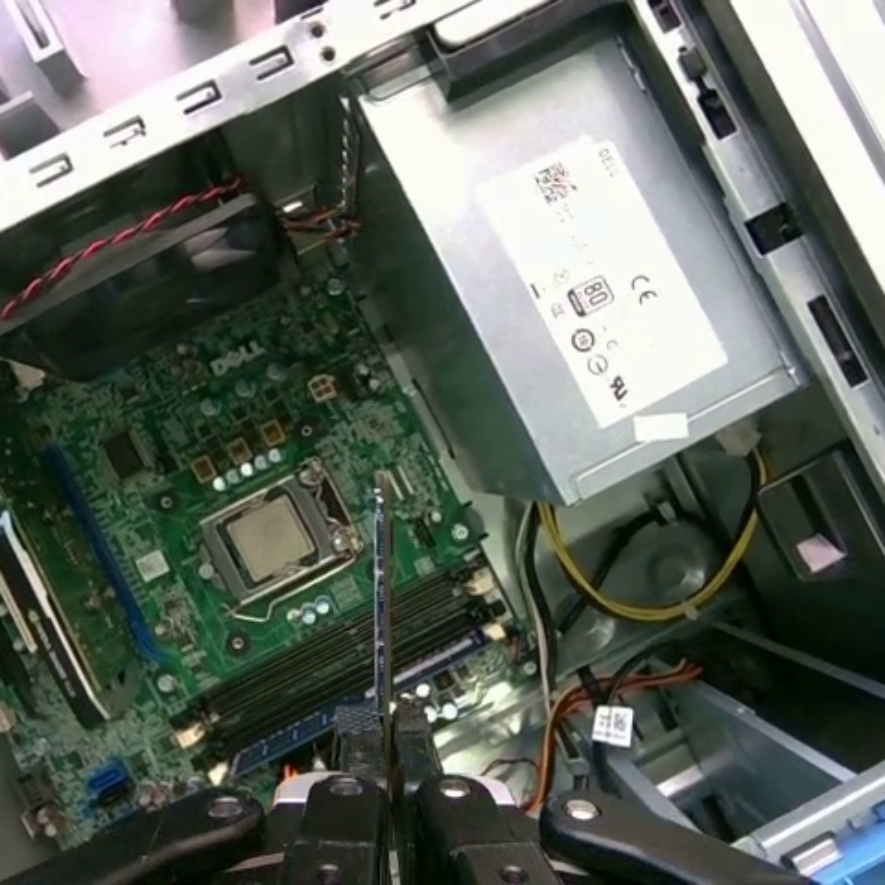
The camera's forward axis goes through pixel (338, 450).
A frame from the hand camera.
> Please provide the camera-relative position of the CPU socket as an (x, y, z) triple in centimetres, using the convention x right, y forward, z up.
[-2.4, 34.4, -4.0]
